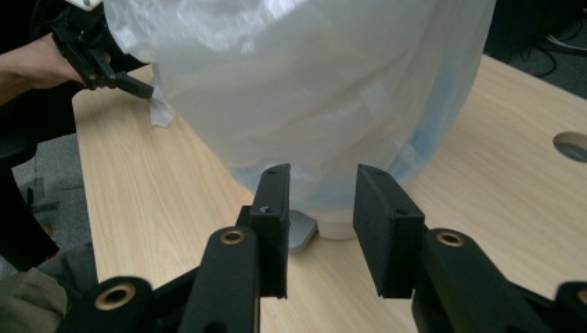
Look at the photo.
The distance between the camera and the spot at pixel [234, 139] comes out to 17.6 cm.
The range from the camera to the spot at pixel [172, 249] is 31.1 cm.
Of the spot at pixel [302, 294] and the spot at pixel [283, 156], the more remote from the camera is the spot at pixel [302, 294].
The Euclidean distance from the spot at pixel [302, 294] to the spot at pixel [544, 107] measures 38.1 cm.
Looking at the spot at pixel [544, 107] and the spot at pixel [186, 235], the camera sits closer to the spot at pixel [186, 235].
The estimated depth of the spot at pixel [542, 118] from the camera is 36.8 cm.
